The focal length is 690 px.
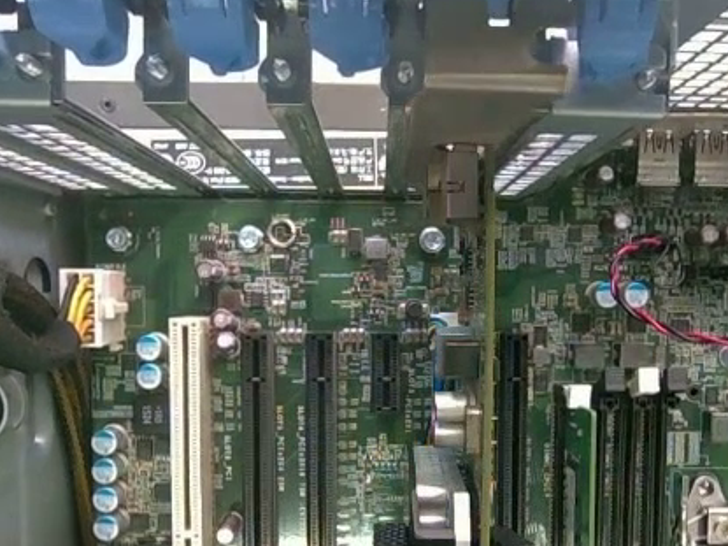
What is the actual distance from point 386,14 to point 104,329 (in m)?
0.138

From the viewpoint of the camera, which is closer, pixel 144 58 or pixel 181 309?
pixel 144 58

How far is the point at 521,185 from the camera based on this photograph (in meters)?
0.193

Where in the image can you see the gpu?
(444, 522)

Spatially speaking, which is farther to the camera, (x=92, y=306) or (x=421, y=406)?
(x=421, y=406)

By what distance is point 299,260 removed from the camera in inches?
8.96

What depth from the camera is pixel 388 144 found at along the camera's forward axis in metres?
0.155

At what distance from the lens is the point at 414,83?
116 mm

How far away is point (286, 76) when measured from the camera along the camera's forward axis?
0.391 feet

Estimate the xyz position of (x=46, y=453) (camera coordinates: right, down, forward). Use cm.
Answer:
(-9.7, 5.5, 21.3)

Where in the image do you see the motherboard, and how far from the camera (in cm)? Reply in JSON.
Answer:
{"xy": [364, 251], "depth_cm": 22.7}

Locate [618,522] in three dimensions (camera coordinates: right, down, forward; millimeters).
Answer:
(85, 83, 219)

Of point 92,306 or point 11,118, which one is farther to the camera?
point 92,306

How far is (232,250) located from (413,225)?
5.9cm

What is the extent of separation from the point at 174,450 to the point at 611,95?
6.51 inches

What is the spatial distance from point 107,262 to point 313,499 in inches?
4.00

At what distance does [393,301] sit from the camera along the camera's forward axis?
0.742 ft

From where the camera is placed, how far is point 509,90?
0.115 meters

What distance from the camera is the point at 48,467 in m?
0.214
